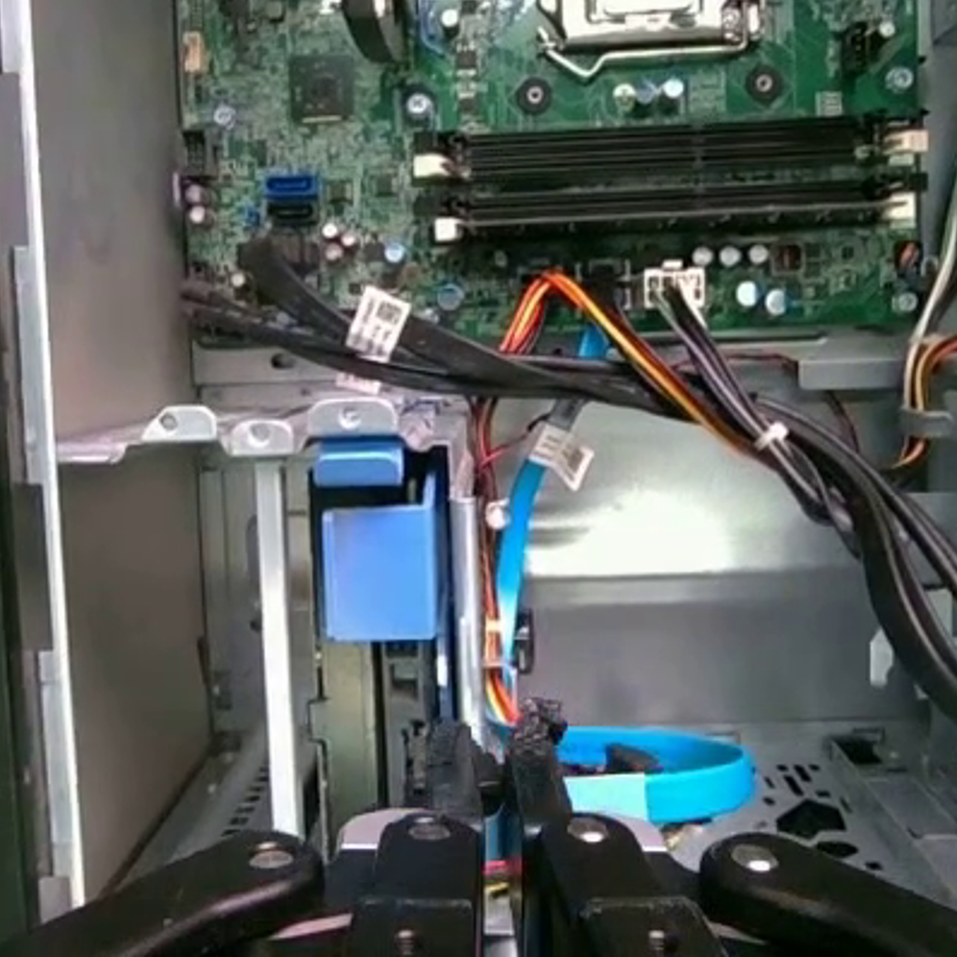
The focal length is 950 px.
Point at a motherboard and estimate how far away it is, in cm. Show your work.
Location: (506, 42)
Opposite edges: (181, 70), (917, 70)
Size in the image = 917 - 181 = 736 px
Real size: about 24.2 cm
Depth = focal length * real size / size in the image = 950 * 24.2 / 736 = 31.2 cm
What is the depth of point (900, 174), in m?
0.295
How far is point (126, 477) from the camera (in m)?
0.278
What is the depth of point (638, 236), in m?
0.310
